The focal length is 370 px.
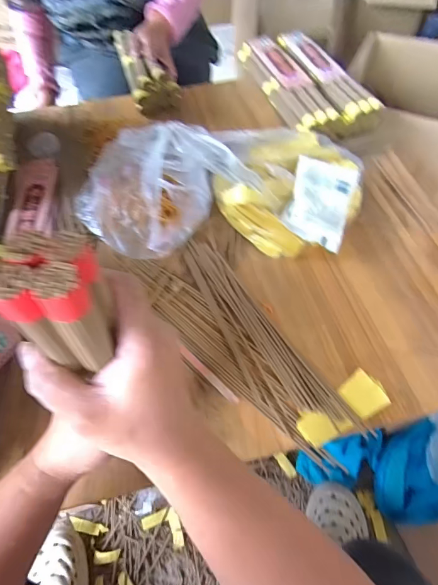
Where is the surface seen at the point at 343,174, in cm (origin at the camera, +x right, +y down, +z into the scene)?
(19.4, -18.4, 57.6)

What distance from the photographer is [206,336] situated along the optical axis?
49.6 centimetres

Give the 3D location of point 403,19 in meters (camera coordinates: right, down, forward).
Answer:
(0.685, -1.012, 1.371)

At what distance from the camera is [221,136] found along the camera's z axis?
0.584m

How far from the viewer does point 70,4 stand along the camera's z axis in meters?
0.848

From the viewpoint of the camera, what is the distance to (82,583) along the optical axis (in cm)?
68.9

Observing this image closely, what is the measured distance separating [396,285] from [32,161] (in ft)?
2.177

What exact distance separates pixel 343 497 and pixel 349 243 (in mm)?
495

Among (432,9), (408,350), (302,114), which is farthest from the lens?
(432,9)

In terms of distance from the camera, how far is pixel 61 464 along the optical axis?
308 millimetres

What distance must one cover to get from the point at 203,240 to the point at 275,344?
198 mm

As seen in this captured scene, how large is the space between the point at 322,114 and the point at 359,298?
353 millimetres

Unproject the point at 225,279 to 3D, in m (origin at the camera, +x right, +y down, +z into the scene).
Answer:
(0.010, -0.019, 0.531)

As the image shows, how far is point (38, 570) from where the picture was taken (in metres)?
0.660

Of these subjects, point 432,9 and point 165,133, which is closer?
point 165,133

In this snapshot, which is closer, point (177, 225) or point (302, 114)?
point (177, 225)

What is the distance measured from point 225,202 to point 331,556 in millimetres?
437

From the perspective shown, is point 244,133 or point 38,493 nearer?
point 38,493

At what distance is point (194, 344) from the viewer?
0.494 meters

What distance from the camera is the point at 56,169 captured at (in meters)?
0.669

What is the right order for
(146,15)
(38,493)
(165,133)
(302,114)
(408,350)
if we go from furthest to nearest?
(146,15) > (302,114) > (165,133) > (408,350) > (38,493)

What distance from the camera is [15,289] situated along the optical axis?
17.0 cm

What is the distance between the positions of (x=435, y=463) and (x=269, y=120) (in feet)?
2.454
